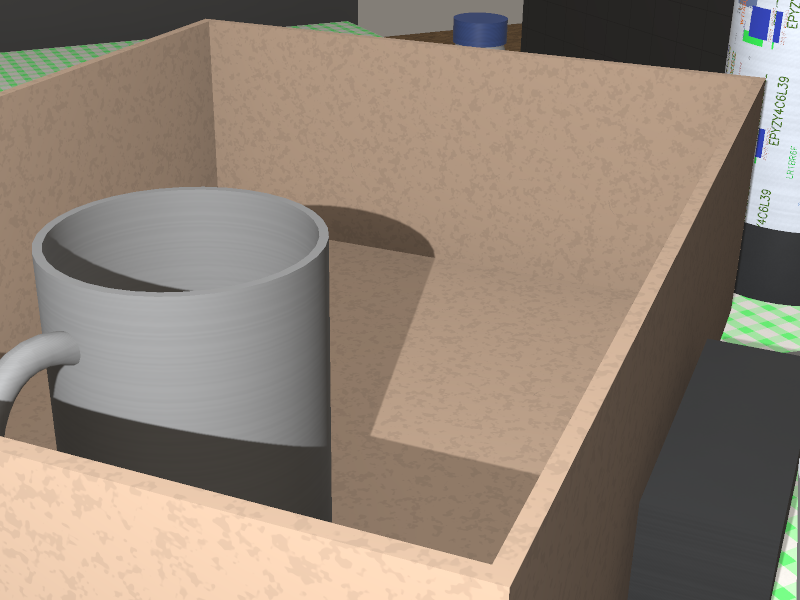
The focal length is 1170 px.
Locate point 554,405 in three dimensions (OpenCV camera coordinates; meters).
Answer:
(0.066, 0.045, 0.499)

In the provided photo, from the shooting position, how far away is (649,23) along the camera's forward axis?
1151 millimetres

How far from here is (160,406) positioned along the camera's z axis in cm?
33.9

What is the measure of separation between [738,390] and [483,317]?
0.601 feet

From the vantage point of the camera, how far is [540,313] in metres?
0.58

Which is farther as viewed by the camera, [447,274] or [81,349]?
[447,274]

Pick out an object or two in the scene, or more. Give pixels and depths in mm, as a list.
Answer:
- mug (190,353): 333 mm

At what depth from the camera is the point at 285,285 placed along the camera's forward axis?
1.116 ft

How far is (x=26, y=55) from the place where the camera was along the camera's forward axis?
1.06 m

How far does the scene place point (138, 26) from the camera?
1.12 meters

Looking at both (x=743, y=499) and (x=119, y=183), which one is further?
(x=119, y=183)

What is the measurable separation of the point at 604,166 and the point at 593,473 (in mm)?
335

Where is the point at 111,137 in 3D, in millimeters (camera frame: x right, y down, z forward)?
(-142, -80, 574)

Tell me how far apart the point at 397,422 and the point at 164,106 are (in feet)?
0.77

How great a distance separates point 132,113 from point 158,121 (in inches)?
0.97

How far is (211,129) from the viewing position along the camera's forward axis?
26.07 inches

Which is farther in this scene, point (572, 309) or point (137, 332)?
point (572, 309)

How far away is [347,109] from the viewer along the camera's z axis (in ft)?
2.06
